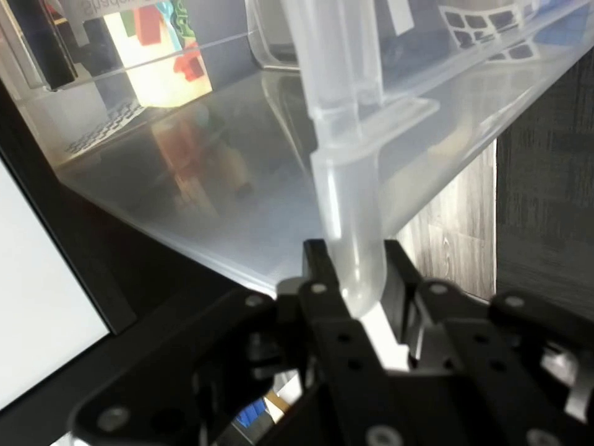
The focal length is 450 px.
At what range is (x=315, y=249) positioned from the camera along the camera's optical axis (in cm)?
15.9

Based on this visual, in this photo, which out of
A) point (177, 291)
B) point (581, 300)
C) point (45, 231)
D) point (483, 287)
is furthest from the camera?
point (483, 287)

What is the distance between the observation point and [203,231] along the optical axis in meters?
0.25

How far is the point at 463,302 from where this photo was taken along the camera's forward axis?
125 mm

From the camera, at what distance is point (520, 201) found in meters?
1.52

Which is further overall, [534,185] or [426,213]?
[426,213]

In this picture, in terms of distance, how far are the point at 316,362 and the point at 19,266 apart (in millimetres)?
204

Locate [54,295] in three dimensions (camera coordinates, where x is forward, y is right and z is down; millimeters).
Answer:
(248, -137, 41)

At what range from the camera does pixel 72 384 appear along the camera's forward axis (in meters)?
0.26

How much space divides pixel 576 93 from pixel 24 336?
4.572 ft

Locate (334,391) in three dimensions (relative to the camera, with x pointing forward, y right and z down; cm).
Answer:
(8.1, 0.7, 3.0)

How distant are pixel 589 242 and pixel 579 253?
0.06 m

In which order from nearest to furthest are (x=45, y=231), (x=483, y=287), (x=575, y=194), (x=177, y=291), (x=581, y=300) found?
(x=45, y=231), (x=177, y=291), (x=575, y=194), (x=581, y=300), (x=483, y=287)

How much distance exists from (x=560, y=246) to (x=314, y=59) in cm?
162.4

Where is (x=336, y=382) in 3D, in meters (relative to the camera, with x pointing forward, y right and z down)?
(0.084, 0.007, 0.029)

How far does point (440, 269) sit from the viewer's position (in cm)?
194.7

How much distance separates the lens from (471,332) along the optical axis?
0.337 ft

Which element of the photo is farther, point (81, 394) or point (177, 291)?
point (177, 291)

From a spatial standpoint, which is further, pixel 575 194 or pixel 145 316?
pixel 575 194

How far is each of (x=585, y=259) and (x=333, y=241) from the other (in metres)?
1.59

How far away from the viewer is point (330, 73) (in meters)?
0.13

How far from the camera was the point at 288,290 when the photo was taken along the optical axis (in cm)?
14.4

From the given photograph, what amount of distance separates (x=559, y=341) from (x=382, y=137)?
0.236 ft
